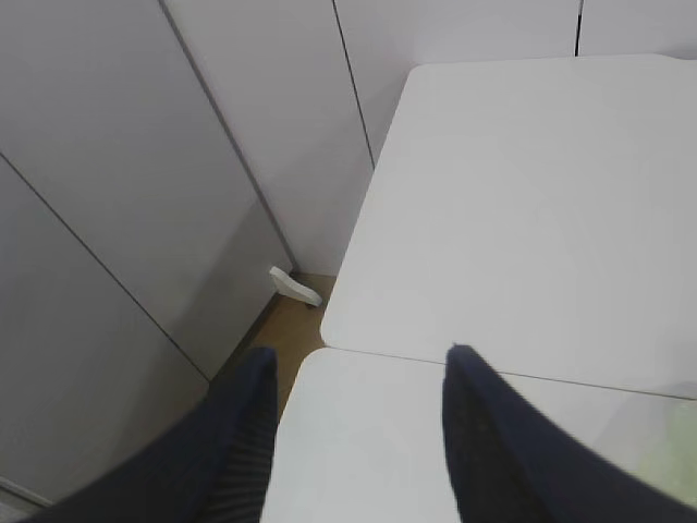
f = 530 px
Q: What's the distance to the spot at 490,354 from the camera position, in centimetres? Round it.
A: 57
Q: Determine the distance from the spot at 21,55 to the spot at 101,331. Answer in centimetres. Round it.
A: 53
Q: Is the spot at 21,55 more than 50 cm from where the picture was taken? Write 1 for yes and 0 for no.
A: 1
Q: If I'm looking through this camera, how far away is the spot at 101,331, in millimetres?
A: 1085
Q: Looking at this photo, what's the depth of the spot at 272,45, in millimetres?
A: 1061
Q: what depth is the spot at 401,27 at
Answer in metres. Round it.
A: 0.94
